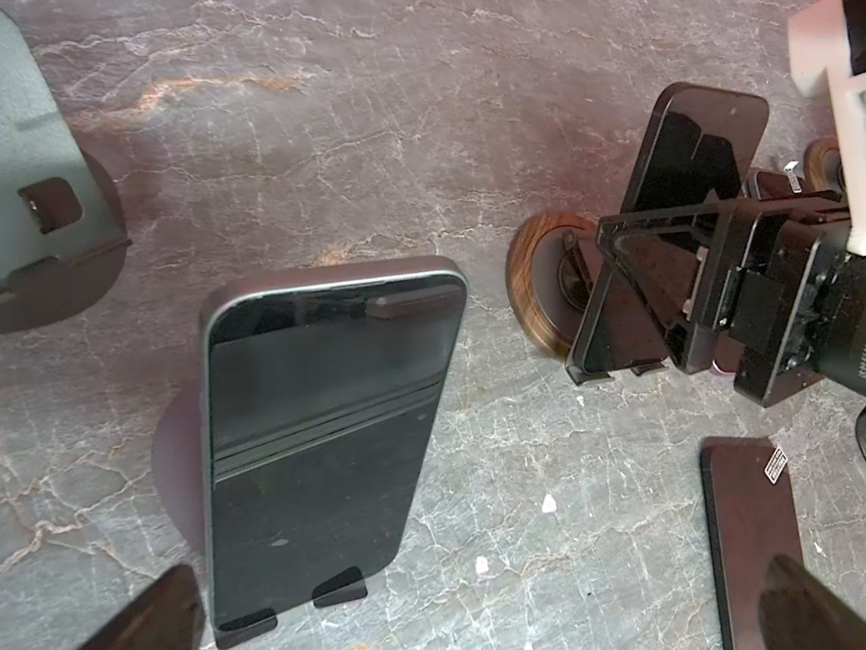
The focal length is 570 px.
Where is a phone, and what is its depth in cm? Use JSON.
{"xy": [329, 345], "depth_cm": 14.9}
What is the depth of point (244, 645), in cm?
22.7
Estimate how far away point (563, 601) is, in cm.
29.3
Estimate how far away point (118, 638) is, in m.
0.076
